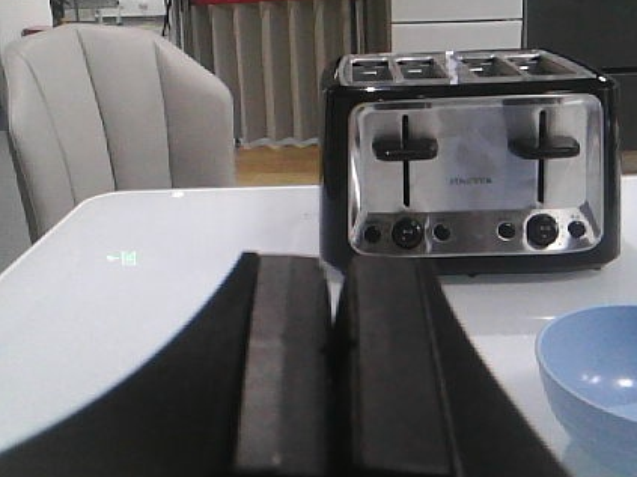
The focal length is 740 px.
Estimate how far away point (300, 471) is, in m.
0.072
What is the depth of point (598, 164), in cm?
62.9
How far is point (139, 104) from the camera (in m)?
1.612
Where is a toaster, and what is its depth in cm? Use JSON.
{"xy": [472, 160], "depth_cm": 62.9}
